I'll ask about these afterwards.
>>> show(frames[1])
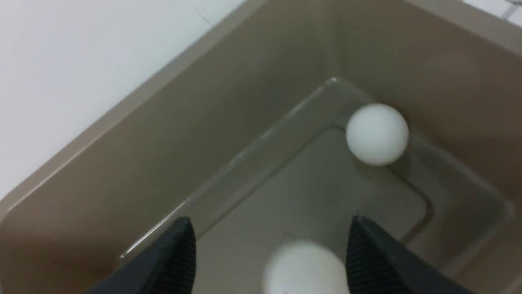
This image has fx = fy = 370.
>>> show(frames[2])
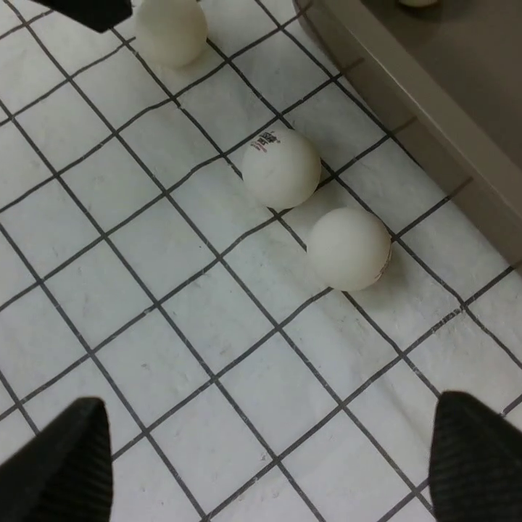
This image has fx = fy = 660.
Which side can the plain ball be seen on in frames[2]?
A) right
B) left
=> A
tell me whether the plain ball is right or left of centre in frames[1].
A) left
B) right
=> B
